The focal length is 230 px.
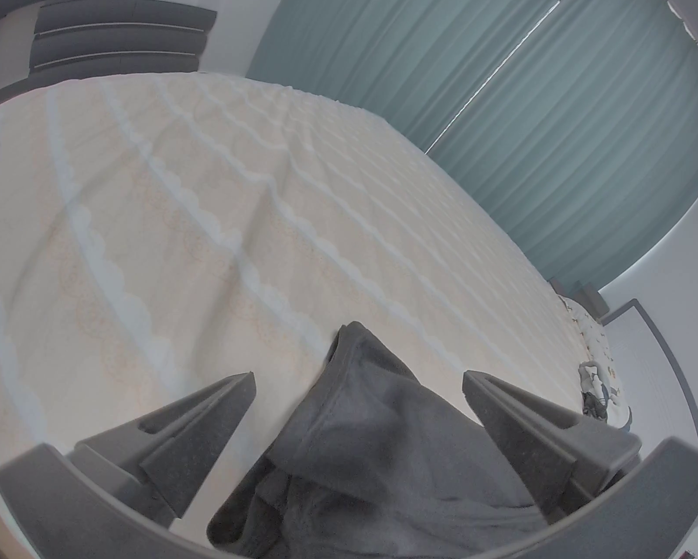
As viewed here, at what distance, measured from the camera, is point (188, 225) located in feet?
0.45

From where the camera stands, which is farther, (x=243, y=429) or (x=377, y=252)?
(x=377, y=252)

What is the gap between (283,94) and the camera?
42.5 cm

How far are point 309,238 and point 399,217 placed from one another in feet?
0.59

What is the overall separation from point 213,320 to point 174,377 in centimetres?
3.7

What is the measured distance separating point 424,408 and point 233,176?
25.4 cm

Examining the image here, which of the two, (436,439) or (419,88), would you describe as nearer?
(436,439)

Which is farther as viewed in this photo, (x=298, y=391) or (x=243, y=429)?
(x=298, y=391)

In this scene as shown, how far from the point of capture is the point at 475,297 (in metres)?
0.33

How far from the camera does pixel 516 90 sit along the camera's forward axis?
87.9cm

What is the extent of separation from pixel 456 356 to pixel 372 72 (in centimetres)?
176.3

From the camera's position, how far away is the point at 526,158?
106.8cm

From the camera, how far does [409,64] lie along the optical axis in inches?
41.59

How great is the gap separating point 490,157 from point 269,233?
5.150 feet

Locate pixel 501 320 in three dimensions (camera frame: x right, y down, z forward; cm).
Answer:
(25.8, 7.3, 33.7)

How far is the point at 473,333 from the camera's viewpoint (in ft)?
0.86

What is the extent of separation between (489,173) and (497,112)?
0.40 meters

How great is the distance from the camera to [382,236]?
10.68 inches

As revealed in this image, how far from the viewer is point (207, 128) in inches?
8.36

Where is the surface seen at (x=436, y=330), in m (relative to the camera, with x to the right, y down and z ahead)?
(0.091, 0.054, 0.225)

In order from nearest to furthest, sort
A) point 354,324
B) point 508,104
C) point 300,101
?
1. point 354,324
2. point 300,101
3. point 508,104

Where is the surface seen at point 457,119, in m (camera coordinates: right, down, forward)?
(0.685, -1.009, 1.134)

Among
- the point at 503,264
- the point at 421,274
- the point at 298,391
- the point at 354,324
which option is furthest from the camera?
the point at 503,264
